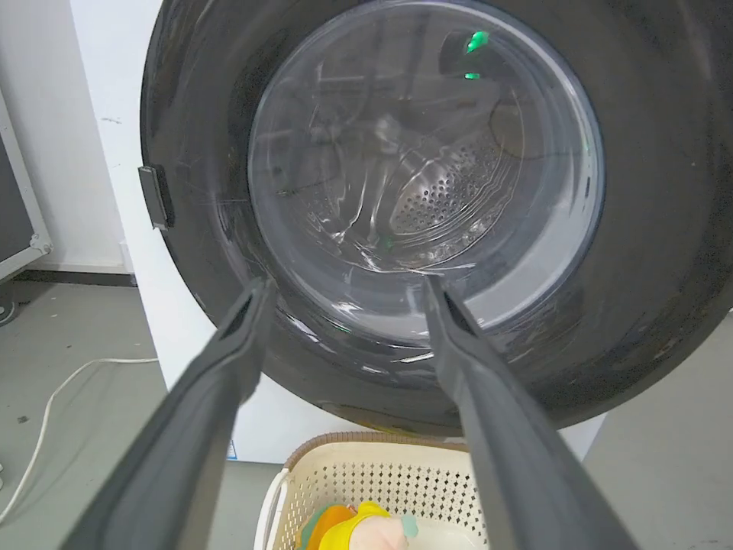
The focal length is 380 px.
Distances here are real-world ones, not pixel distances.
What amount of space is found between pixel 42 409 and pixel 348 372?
697mm

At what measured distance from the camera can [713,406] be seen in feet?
2.435

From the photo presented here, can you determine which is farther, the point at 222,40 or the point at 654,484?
the point at 654,484

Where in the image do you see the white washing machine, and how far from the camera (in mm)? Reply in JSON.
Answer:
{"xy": [101, 114], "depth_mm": 340}

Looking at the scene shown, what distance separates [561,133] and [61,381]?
3.317 feet

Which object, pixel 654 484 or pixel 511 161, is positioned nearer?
pixel 511 161

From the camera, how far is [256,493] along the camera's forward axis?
576 mm

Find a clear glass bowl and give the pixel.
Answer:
[423, 168]

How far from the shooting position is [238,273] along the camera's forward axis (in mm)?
388

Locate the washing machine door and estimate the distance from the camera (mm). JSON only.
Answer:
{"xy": [675, 229], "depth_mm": 321}

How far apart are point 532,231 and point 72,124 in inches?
42.24

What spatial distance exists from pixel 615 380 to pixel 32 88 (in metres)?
1.279

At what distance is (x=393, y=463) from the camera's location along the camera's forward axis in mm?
506

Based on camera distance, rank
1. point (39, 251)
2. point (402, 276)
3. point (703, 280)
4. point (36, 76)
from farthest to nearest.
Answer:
point (39, 251) > point (36, 76) > point (402, 276) > point (703, 280)

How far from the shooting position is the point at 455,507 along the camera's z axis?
520 millimetres

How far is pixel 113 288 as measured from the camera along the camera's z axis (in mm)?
1110

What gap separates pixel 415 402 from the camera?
0.429m

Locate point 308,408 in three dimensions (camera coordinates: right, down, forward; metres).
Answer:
(-0.082, 0.185, 0.517)

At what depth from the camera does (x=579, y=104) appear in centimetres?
32.8

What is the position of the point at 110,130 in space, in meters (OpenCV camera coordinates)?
(-0.250, -0.141, 0.346)
